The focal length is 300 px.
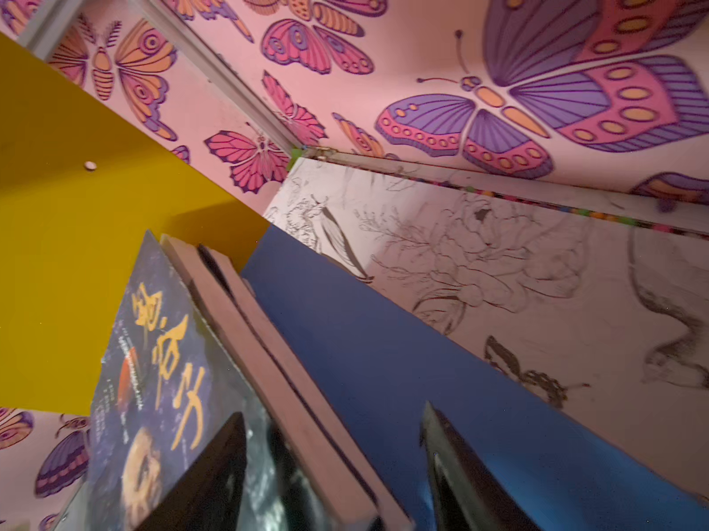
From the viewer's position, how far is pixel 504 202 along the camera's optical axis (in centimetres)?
30.3

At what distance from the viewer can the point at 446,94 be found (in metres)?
0.285

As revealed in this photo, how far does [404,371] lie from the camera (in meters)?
0.139

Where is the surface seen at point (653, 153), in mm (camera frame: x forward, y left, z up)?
(222, -206, 73)

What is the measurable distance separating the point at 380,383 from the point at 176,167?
196 millimetres

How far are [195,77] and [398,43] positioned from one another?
1.414 feet

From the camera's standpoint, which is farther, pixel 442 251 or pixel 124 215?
pixel 442 251

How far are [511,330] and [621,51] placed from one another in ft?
0.598

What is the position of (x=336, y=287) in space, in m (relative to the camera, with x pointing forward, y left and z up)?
(0.185, 0.012, -0.012)

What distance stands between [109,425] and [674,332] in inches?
14.04

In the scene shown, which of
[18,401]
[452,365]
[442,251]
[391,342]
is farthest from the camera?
[442,251]

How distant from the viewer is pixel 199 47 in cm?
48.4

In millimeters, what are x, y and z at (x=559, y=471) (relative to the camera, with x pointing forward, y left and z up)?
(98, -62, -59)

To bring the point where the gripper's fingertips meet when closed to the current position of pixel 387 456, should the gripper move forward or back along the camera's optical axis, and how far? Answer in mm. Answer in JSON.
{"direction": "forward", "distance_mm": 33}

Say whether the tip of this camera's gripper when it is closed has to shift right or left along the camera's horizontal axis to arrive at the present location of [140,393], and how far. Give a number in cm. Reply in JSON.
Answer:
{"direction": "left", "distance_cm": 11.2}

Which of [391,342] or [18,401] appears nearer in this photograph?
[391,342]

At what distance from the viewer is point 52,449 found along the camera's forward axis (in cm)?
56.0

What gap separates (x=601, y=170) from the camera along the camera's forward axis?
259mm

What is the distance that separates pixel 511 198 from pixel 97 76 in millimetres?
614

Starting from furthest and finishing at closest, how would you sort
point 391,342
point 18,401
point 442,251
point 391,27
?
point 442,251, point 391,27, point 18,401, point 391,342

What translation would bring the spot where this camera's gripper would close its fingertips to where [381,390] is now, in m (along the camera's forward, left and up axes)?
(0.046, -0.020, -0.006)

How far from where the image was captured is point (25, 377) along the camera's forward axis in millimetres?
192

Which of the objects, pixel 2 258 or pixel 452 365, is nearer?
pixel 452 365

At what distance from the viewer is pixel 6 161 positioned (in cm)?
15.5

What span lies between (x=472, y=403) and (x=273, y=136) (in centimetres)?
60.8

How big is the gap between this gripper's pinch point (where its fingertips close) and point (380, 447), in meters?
0.047

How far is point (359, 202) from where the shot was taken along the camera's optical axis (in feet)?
1.428
